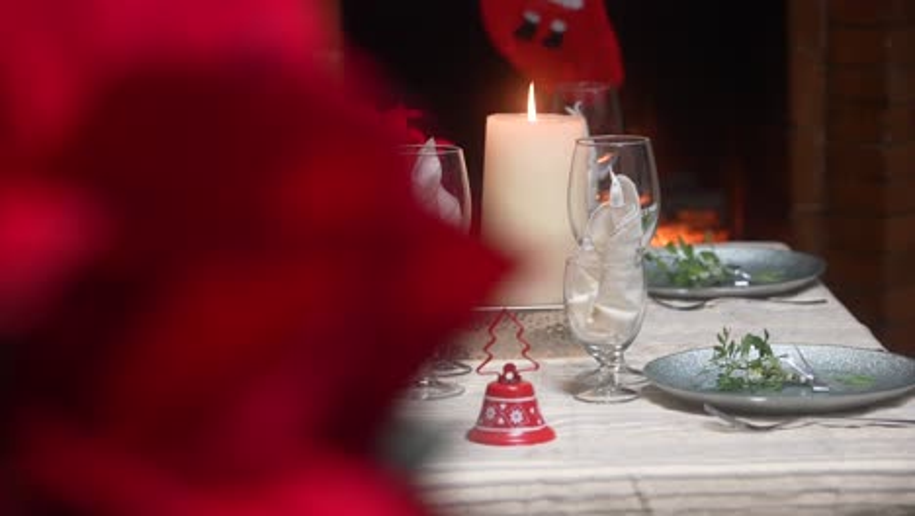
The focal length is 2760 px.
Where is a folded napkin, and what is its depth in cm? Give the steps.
Location: (609, 266)
Edges: (601, 337), (622, 176)
Span in pixels = √((622 − 601)² + (337 − 176)²) = 162 px
Physical span ≈ 15.7 cm
Distance from the camera = focal length × physical span ÷ span in pixels = 2760 × 15.7 ÷ 162 = 267.5 cm
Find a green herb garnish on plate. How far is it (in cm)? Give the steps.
Location: (747, 364)
Edges: (714, 350), (794, 380)
Span in pixels = √((794 − 714)² + (380 − 350)²) = 85 px
Physical span ≈ 8.3 cm
Distance from the camera = focal length × physical span ÷ span in pixels = 2760 × 8.3 ÷ 85 = 269.5 cm
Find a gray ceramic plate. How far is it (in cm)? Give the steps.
Location: (751, 262)
Edges: (648, 280), (824, 266)
Span in pixels = √((824 − 648)² + (280 − 266)²) = 177 px
Physical span ≈ 21.7 cm
Distance from the camera = focal length × physical span ÷ span in pixels = 2760 × 21.7 ÷ 177 = 338.4 cm
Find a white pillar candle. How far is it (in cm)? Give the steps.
Location: (528, 200)
Edges: (530, 86), (530, 303)
Span in pixels = 303 − 86 = 217 px
Physical span ≈ 23.1 cm
Distance from the camera = focal length × physical span ÷ span in pixels = 2760 × 23.1 ÷ 217 = 293.8 cm
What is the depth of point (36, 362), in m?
1.189
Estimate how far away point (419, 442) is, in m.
1.211
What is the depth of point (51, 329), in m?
1.188
